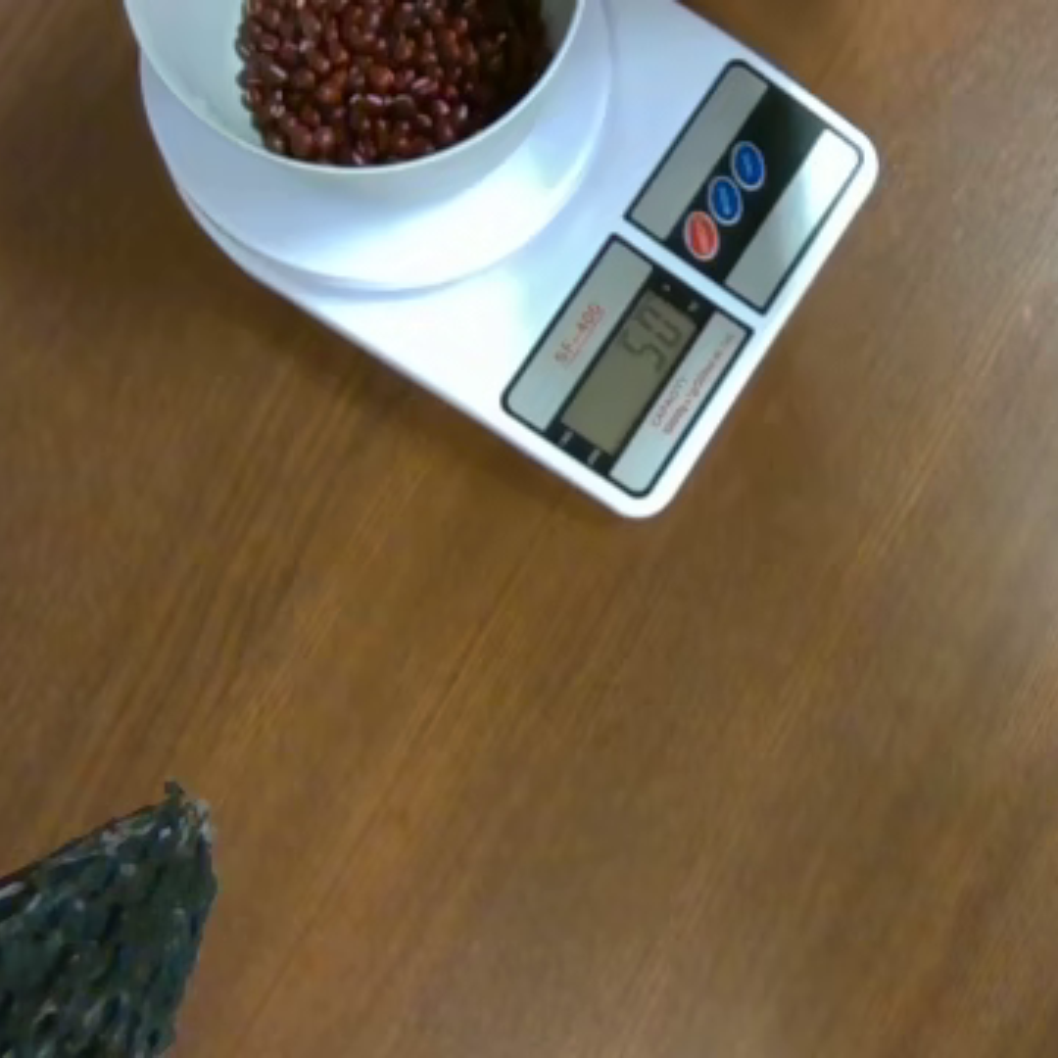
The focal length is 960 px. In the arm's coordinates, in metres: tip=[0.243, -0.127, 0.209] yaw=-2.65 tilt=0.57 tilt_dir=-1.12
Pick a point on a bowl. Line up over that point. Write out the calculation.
Bowl: at (204, 92)
Where the gripper would land: (649, 712)
Error right in the image ~ -0.124 m
Error up in the image ~ 0.171 m
Image right, in the arm's axes = (cos(yaw), sin(yaw)) = (cos(-2.65), sin(-2.65)) = (-0.882, -0.472)
Image up, in the arm's axes = (-sin(yaw), cos(yaw)) = (0.472, -0.882)
Move = error right * image right + error up * image up = -0.124 * (-0.882, -0.472) + 0.171 * (0.472, -0.882) = (0.190, -0.092) m
Target = tip + move = (0.243, -0.127) + (0.190, -0.092) = (0.433, -0.219) m
Distance to move = sqrt(0.190**2 + (-0.092)**2) = 0.211 m
Already lined up (within 0.02 m)? 0.211 >= 0.02, so no
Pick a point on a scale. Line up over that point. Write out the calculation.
Scale: at (574, 295)
Where the gripper would land: (649, 712)
Error right in the image ~ -0.025 m
Error up in the image ~ 0.133 m
Image right, in the arm's axes = (cos(yaw), sin(yaw)) = (cos(-2.65), sin(-2.65)) = (-0.882, -0.472)
Image up, in the arm's axes = (-sin(yaw), cos(yaw)) = (0.472, -0.882)
Move = error right * image right + error up * image up = -0.025 * (-0.882, -0.472) + 0.133 * (0.472, -0.882) = (0.085, -0.106) m
Target = tip + move = (0.243, -0.127) + (0.085, -0.106) = (0.328, -0.233) m
Distance to move = sqrt(0.085**2 + (-0.106)**2) = 0.136 m
Already lined up (within 0.02 m)? 0.136 >= 0.02, so no
